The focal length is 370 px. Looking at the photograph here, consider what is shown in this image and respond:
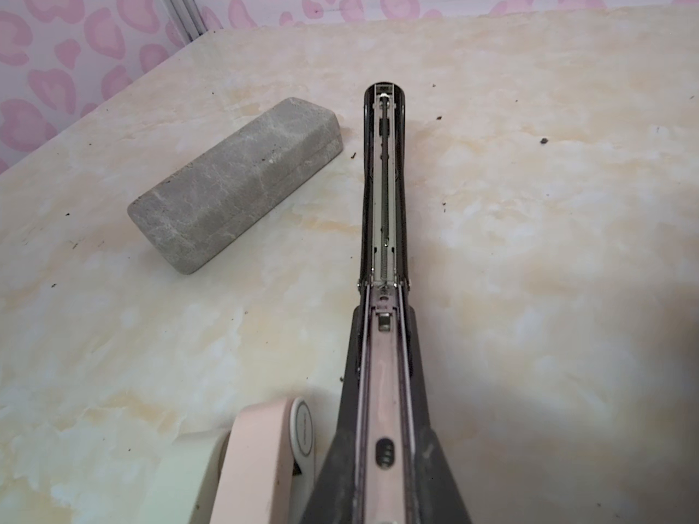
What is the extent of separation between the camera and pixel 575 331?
0.562ft

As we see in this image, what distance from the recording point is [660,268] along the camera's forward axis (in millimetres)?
178

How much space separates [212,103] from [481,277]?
382 mm

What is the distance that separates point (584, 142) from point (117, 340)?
33.8cm

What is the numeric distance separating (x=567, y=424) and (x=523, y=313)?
0.052m

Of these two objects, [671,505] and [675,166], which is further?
[675,166]

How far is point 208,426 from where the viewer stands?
7.74 inches

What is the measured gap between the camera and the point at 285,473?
0.147 metres

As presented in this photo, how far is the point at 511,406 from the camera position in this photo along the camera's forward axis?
0.527 ft

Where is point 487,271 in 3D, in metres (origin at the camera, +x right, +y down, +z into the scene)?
(0.080, 0.005, 0.204)

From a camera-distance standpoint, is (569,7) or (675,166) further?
(569,7)

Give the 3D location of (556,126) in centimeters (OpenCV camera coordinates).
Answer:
(16.0, -9.7, 26.3)

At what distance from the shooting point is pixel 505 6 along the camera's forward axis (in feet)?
1.416

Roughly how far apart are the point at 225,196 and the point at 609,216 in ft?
0.803

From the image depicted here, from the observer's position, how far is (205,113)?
1.405 ft

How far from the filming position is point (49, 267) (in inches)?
12.54

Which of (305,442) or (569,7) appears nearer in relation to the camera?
(305,442)

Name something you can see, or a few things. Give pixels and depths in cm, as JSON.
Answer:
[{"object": "grey speckled block", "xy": [235, 186], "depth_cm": 26.1}]
